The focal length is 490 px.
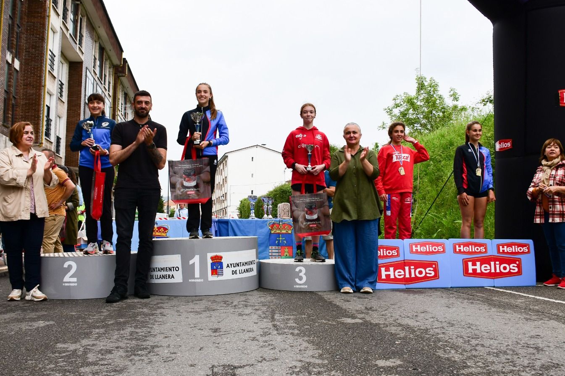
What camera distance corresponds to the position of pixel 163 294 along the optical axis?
567cm

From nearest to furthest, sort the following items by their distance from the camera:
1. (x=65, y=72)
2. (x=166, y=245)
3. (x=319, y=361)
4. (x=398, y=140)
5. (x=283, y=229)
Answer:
(x=319, y=361), (x=166, y=245), (x=398, y=140), (x=283, y=229), (x=65, y=72)

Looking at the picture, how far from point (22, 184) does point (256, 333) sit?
10.1ft

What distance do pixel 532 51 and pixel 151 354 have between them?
6.88m

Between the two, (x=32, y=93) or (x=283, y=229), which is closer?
(x=283, y=229)

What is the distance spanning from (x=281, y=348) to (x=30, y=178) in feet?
11.7

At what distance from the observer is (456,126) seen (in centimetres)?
1911

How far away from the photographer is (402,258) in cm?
648

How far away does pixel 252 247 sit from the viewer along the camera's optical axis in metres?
6.18

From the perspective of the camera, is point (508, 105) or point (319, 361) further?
point (508, 105)

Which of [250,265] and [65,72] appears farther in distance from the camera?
[65,72]

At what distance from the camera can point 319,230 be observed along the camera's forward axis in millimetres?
6011

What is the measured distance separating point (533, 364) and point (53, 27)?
88.6 ft

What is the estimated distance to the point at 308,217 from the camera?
6.00 metres

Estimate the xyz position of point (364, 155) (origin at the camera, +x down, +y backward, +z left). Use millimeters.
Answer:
(-374, -5684, -961)

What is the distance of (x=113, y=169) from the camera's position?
19.1 ft

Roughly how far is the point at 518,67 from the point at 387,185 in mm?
2675

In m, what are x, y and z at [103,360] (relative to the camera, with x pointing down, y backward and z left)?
(1.02, -2.88, 1.05)

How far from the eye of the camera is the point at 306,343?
3.25 metres

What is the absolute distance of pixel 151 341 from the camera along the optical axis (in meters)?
3.35

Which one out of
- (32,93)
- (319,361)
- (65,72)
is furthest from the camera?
(65,72)

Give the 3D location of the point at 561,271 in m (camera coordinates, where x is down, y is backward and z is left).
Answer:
(1.11, -6.43, -3.71)

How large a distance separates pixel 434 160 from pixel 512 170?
988cm
